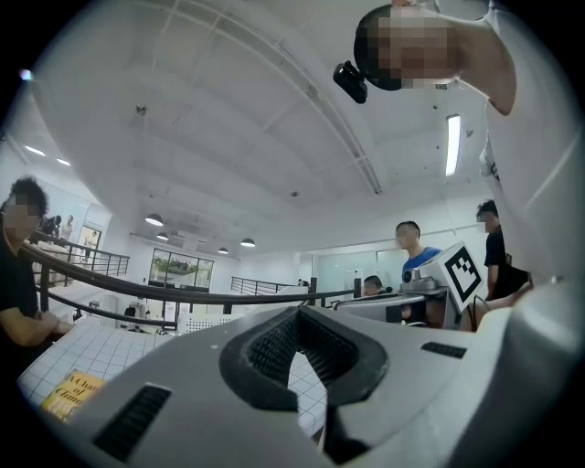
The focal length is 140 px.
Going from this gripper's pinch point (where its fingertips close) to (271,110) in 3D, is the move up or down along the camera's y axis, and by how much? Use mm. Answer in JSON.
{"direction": "up", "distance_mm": 2023}

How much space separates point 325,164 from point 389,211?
1.82m

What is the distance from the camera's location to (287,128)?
204.1 cm

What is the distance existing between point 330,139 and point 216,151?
238.0cm

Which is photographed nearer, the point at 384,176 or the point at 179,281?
the point at 384,176

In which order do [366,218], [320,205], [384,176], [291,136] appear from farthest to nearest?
[320,205]
[366,218]
[384,176]
[291,136]

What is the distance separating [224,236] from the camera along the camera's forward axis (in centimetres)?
660.9

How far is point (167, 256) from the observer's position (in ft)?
17.47

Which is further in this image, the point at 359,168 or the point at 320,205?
the point at 320,205

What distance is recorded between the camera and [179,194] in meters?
3.76

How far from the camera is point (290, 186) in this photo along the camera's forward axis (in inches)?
142.94

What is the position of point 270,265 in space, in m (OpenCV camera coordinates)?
(-0.904, 1.255, 5.520)

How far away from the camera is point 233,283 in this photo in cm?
650.9

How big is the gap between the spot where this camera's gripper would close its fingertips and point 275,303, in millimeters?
1313

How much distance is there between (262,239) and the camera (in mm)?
5765

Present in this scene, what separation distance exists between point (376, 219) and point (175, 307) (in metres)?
9.20

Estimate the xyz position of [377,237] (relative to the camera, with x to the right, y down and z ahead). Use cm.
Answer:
(194.9, 5.4, 289.2)

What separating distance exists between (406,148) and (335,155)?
4.490 feet

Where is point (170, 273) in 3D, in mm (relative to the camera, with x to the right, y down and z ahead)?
(-5955, 1908, 5340)

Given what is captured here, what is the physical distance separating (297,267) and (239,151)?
3.92 metres

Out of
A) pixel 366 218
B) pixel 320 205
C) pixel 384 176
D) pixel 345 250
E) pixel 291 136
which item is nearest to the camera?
pixel 291 136

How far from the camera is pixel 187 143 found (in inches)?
86.86

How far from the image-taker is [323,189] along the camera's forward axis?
3342 millimetres

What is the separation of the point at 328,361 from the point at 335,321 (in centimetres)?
2.5

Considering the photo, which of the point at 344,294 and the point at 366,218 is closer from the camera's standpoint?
the point at 344,294

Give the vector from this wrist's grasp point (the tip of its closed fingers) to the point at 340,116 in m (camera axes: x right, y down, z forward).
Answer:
(0.641, -1.651, 1.360)

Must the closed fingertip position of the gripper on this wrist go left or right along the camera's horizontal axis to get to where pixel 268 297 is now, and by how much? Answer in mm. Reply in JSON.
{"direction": "left", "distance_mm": 230}
